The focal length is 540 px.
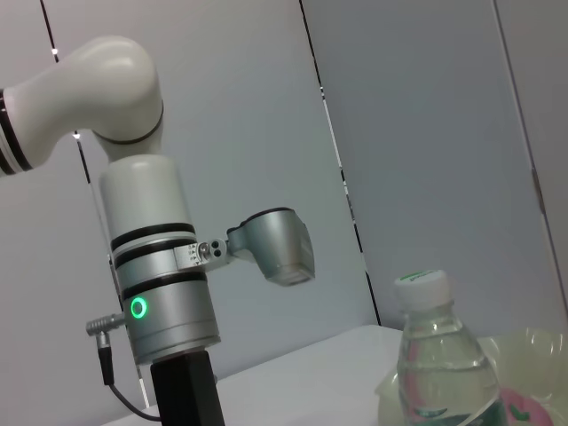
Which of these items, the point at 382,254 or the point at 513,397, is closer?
the point at 513,397

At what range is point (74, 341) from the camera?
767mm

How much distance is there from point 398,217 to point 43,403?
567mm

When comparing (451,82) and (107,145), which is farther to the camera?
(451,82)

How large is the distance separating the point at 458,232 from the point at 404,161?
0.428 ft

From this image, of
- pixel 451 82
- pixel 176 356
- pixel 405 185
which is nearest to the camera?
pixel 176 356

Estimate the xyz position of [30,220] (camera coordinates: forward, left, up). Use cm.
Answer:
(75.0, 35.8, -0.9)

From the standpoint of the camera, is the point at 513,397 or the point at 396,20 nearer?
the point at 513,397

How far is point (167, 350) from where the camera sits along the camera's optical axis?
363 mm

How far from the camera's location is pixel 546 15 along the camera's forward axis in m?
0.503

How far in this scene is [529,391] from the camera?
50.9 cm

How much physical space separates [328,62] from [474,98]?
326 millimetres

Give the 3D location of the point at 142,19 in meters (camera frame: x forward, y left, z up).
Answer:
(0.819, 0.222, 0.295)

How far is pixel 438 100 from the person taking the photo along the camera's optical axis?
0.664 metres

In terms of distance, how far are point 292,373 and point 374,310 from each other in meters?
0.228

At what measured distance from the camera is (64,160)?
2.519 feet

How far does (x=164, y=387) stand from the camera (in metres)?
0.375

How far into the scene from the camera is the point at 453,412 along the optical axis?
1.032 ft

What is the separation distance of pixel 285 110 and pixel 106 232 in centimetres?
34.5

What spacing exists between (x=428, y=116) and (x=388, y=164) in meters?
0.122

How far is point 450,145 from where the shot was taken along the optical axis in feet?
2.178

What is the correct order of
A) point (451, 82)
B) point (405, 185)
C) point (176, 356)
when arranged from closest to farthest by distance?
point (176, 356) < point (451, 82) < point (405, 185)

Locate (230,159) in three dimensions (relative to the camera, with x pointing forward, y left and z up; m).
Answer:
(0.858, 0.095, 0.088)
